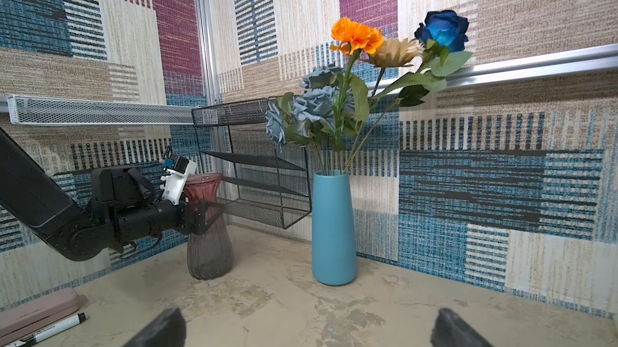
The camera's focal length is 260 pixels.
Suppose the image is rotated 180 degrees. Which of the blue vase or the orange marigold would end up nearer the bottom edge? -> The orange marigold
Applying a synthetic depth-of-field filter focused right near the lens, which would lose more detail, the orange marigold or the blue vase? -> The blue vase
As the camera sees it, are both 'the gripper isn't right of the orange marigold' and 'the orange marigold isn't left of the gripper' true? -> Yes
